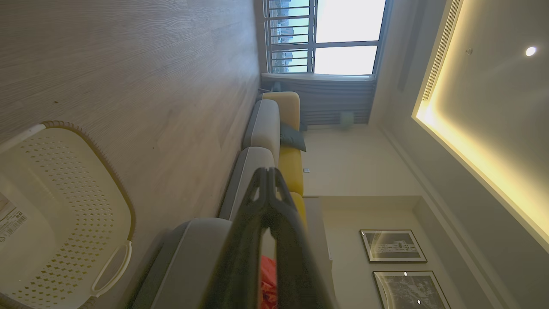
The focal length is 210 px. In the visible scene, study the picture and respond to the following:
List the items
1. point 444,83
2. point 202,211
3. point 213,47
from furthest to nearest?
point 444,83 → point 213,47 → point 202,211

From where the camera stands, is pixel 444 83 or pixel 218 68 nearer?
pixel 218 68

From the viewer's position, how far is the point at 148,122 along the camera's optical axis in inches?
29.73

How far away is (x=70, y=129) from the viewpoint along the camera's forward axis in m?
0.343

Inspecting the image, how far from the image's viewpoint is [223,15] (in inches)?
67.34

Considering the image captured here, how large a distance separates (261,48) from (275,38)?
1.313 ft

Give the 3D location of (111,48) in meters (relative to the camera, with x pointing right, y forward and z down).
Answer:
(-0.469, 0.597, -0.291)

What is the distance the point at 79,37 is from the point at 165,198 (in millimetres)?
598

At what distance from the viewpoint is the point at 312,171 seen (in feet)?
10.620

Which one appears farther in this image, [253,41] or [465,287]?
[253,41]

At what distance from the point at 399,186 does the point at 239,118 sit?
100.47 inches

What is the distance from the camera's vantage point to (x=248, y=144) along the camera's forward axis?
2.175 m

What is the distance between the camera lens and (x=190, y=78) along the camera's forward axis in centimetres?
110.7

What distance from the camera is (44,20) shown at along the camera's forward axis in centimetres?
41.4

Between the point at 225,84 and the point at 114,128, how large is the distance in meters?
1.212

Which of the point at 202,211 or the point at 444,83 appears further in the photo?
the point at 444,83

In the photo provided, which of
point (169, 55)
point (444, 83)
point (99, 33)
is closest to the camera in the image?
point (99, 33)

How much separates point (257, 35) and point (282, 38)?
23.17 inches

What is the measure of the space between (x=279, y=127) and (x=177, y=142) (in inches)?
74.89

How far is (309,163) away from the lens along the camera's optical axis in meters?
3.402

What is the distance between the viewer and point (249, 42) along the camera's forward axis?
9.366ft

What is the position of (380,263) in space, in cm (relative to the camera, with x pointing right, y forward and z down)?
(130.9, 246.8, 140.4)

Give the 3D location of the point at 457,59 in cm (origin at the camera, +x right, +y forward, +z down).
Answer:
(262.6, 283.6, -123.7)
